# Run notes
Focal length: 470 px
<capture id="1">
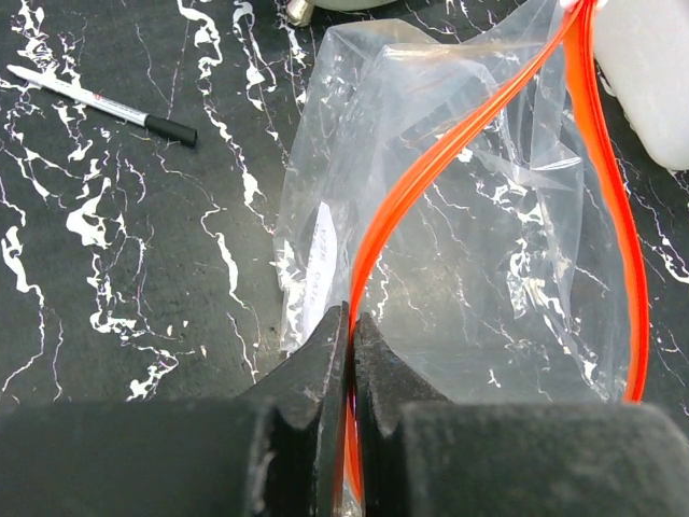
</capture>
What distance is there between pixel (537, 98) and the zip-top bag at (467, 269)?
Estimated: 18.5 centimetres.
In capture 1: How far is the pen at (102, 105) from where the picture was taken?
Maybe 37.9 centimetres.
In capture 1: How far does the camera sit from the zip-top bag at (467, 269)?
Somewhere near 37.8 centimetres.
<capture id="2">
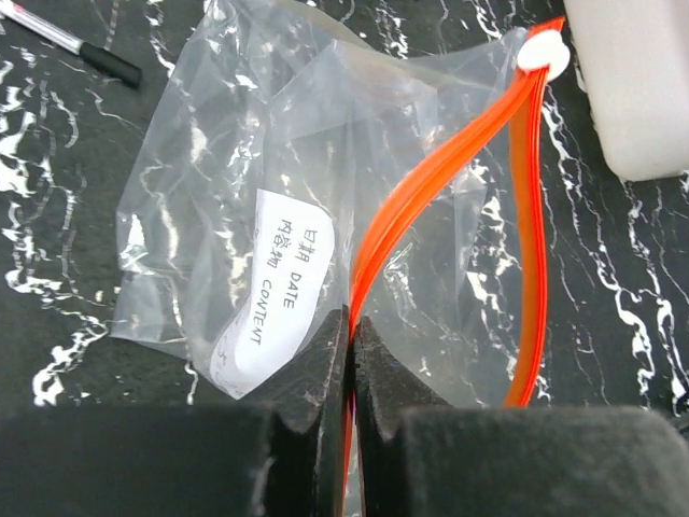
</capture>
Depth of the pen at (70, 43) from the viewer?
32.4 centimetres or so.
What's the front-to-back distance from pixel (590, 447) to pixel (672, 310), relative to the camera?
41.3 centimetres, approximately.
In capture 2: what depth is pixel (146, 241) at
Roughly 32.8 centimetres.
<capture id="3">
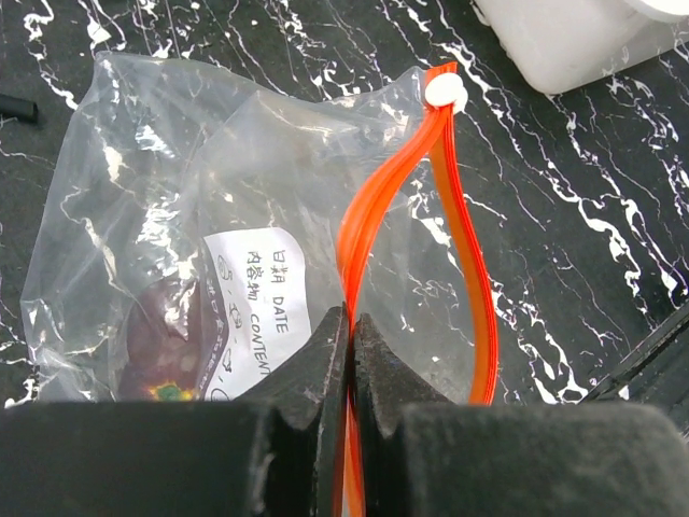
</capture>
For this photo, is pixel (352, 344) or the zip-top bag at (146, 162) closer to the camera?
Going with pixel (352, 344).
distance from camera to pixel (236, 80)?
Estimated at 37.4 centimetres.
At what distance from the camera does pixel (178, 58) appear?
About 36.8 centimetres.
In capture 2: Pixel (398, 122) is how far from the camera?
Approximately 39.3 centimetres.
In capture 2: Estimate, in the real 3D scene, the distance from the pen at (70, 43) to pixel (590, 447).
Approximately 39.2 centimetres.
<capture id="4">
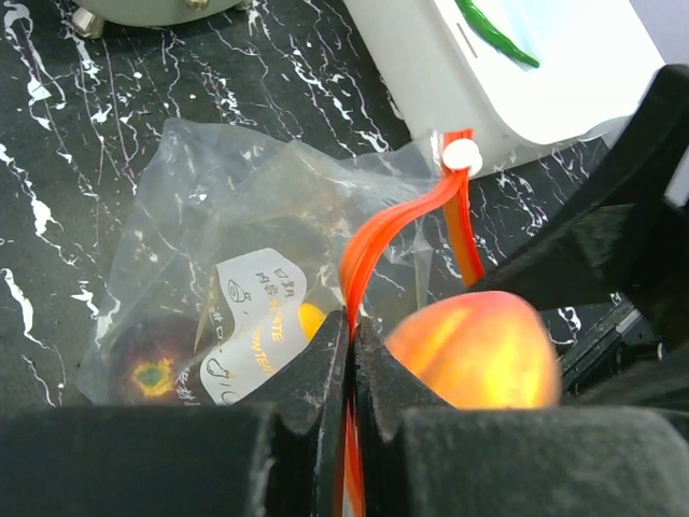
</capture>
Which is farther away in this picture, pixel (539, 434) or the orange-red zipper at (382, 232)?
The orange-red zipper at (382, 232) lies farther out.
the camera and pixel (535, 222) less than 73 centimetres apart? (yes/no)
Yes
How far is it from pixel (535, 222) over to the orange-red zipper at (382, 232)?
~48.8 centimetres
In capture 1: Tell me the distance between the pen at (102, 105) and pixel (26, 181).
Close to 8.3 centimetres.
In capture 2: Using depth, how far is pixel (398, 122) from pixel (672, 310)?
approx 32.7 centimetres
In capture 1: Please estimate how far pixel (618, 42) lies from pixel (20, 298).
Just about 54.5 centimetres.
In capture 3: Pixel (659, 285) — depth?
Close to 41.9 centimetres.
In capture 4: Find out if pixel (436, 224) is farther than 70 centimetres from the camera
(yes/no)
No
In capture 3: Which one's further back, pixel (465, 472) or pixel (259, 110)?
It would be pixel (259, 110).
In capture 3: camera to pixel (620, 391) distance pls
I'd estimate 38.1 centimetres.
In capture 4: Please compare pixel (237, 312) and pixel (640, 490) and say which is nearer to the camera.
The closer one is pixel (640, 490).
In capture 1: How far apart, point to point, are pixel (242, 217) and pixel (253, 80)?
It's about 13.1 centimetres.
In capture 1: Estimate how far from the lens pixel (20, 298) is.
Around 33.1 centimetres.
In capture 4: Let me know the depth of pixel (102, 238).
36.3 centimetres.
